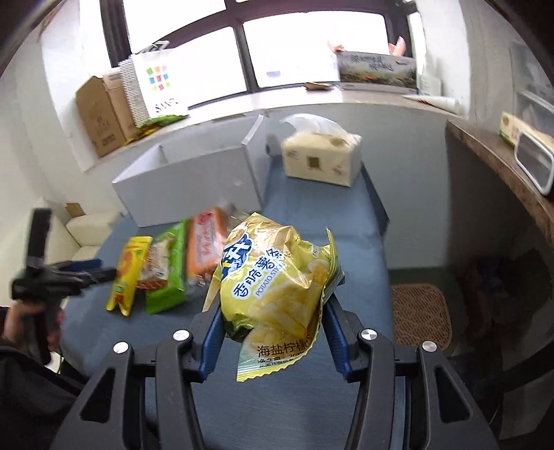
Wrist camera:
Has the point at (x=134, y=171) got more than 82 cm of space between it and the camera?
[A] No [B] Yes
[A]
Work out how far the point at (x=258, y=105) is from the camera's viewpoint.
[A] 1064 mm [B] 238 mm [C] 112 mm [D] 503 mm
[D]
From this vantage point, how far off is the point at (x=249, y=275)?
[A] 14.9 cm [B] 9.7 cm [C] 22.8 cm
[B]
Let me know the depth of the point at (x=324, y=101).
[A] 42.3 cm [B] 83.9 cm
[A]
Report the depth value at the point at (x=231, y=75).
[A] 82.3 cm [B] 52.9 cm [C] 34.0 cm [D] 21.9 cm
[A]
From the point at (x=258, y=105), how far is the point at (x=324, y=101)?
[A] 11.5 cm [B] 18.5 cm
[B]
